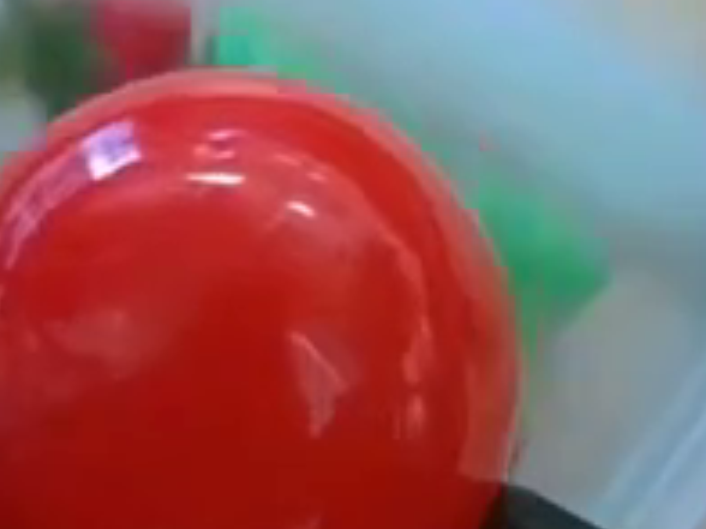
Prompt: delta depth pixel [466, 95] vs pixel [286, 458] in centimeters? Round it. Answer in a sentence.
Response: The distance from the camera to pixel [466, 95] minus the distance to pixel [286, 458] comes out to 17cm.

Prompt: In three-dimensional space, how far apart are pixel [63, 203] and pixel [444, 228] in centimeters? Round it. Answer in a sentence.
Response: The distance from pixel [63, 203] to pixel [444, 228] is 3cm.

Prompt: From this vantage point, how far off is pixel [444, 228] in centimeters? Round it. Answer in a sentence.
Response: Judging by eye, pixel [444, 228] is 11cm from the camera.

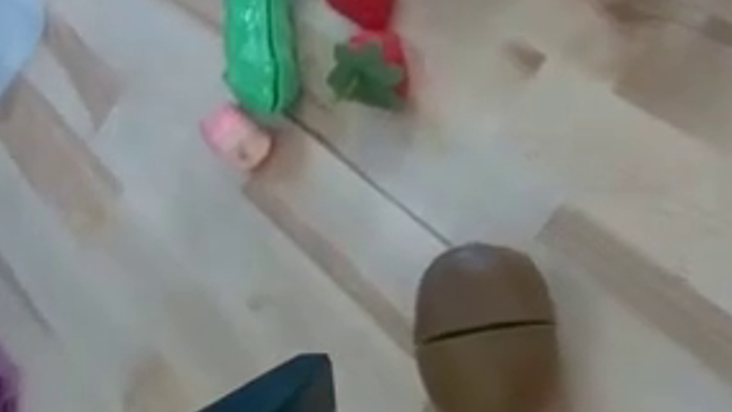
Prompt: delta depth pixel [193, 88] vs pixel [211, 380] in centimeters? Round it. Answer in a sentence.
Response: The distance from the camera to pixel [193, 88] minus the distance to pixel [211, 380] comes out to 7cm.

Prompt: In three-dimensional space, how far apart are pixel [193, 88] and pixel [211, 380] in centimeters? Round it. Answer in a sentence.
Response: The distance from pixel [193, 88] to pixel [211, 380] is 16cm.

Prompt: From this vantage point, how far off is pixel [262, 177] in centimeters? Round it. Answer in a sentence.
Response: Judging by eye, pixel [262, 177] is 42cm from the camera.

